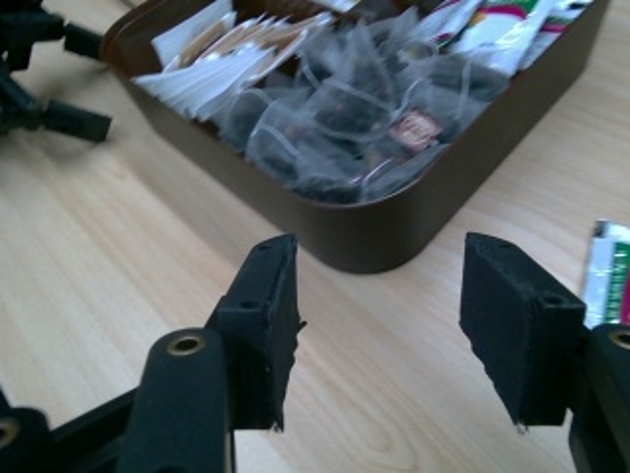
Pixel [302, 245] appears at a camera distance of 24.0cm.
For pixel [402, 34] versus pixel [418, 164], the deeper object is pixel [402, 34].
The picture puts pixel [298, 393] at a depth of 20.4cm.
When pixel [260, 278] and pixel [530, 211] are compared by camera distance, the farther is pixel [530, 211].
